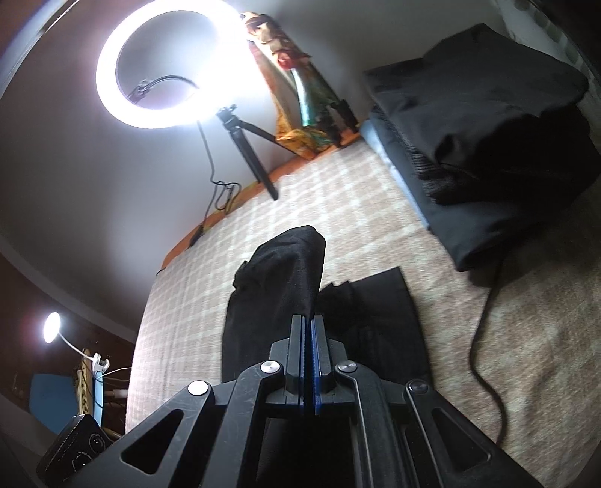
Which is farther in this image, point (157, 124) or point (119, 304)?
point (119, 304)

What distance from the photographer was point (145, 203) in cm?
52.7

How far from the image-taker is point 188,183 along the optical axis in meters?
0.492

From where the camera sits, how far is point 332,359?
8.6 cm

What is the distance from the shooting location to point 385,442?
4.4cm

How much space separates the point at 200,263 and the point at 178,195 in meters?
0.204

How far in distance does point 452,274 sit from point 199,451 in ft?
0.670

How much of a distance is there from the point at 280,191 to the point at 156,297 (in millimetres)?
438

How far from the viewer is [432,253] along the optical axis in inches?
7.52

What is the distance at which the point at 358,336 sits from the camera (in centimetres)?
17.8

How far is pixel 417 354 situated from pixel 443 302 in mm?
49

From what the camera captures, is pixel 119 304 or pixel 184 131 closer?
pixel 184 131

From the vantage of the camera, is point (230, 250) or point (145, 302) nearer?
point (230, 250)

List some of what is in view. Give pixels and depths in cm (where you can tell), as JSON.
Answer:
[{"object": "small lamp", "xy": [51, 327]}, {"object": "pants", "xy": [286, 274]}, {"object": "black cable", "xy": [473, 350]}, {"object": "tripod", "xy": [248, 151], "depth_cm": 37.3}, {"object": "ring light", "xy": [158, 68]}]

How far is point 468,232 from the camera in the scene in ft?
0.467

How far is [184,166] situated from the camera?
1.504 ft

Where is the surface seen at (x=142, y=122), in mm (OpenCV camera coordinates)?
(-263, -233, 275)

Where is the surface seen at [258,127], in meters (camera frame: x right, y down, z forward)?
(-0.082, -0.261, 0.399)
